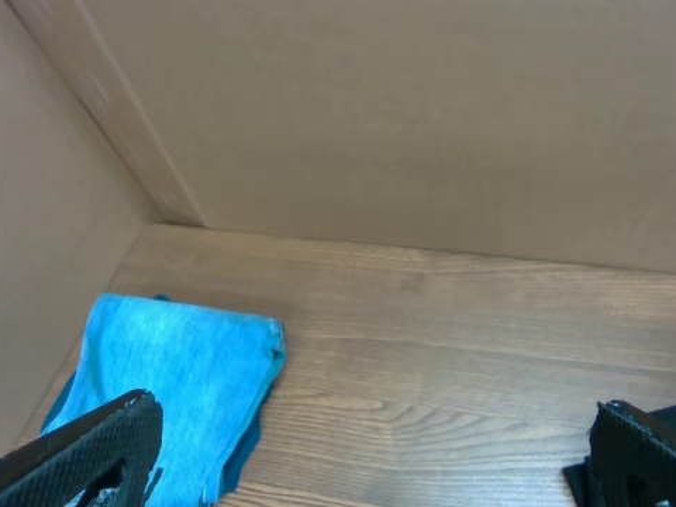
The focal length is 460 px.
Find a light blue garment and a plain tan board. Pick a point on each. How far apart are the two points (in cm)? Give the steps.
Light blue garment: at (192, 352), depth ~ 56.1 cm
Plain tan board: at (38, 206), depth ~ 59.8 cm
Gap in the image plane ~ 28.7 cm
Depth gap = 59.8 - 56.1 = 3.7 cm
Total distance = sqrt(gap in the image plane**2 + depth gap**2) = sqrt(28.7**2 + 3.7**2) = 28.9 cm
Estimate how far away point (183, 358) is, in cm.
55.8
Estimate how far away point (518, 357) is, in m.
0.63
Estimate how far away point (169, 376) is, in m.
0.55
